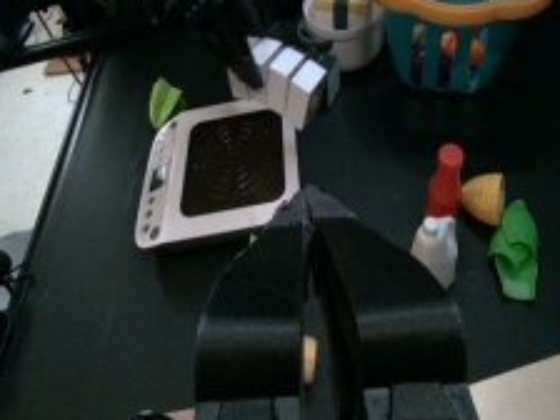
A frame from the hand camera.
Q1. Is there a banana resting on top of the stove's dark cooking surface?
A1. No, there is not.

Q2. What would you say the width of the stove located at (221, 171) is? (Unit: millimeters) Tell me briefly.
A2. Around 166 millimeters, I'd say.

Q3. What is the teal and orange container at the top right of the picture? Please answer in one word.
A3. Basket

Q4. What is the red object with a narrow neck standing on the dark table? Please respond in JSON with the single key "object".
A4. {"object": "bottle"}

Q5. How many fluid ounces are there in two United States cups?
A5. 16 fluid ounces

